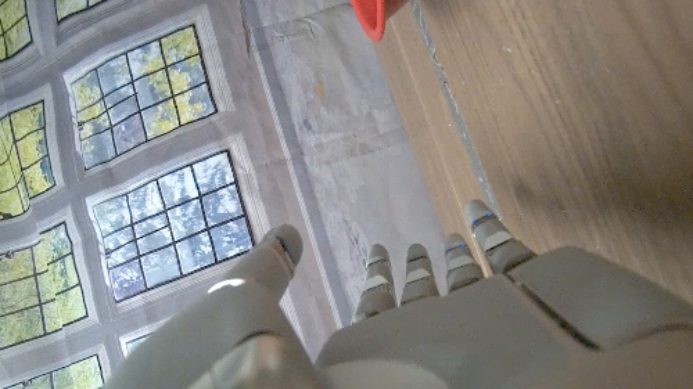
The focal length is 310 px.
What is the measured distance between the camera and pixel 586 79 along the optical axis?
11.2 cm

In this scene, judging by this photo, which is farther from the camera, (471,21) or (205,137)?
(205,137)

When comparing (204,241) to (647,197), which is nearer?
(647,197)

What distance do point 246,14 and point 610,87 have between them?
622 mm

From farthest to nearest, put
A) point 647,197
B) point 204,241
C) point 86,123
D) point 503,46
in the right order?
point 86,123 > point 204,241 > point 503,46 > point 647,197

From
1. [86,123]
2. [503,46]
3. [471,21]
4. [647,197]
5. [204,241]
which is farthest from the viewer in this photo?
[86,123]

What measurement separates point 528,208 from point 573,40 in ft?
0.33

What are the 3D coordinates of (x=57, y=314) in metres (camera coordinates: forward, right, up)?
(0.598, -0.531, -0.208)

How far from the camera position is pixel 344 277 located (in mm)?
497

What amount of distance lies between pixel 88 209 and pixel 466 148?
2.153 feet

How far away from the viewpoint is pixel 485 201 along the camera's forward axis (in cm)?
25.8

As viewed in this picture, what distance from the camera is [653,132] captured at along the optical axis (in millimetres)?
91

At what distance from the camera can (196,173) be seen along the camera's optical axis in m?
0.56

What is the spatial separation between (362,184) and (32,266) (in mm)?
662

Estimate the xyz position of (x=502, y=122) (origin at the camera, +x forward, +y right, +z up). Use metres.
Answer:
(0.186, 0.096, 0.040)

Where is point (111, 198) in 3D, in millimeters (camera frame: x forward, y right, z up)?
(584, -414, -10)

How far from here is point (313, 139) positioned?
545 mm

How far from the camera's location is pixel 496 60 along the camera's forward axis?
0.565 ft

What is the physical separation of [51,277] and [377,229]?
2.015ft

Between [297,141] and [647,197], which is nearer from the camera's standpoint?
[647,197]

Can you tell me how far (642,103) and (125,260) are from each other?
68.0 centimetres

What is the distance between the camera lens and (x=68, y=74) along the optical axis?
0.65 metres

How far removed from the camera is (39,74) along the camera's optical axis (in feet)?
2.19
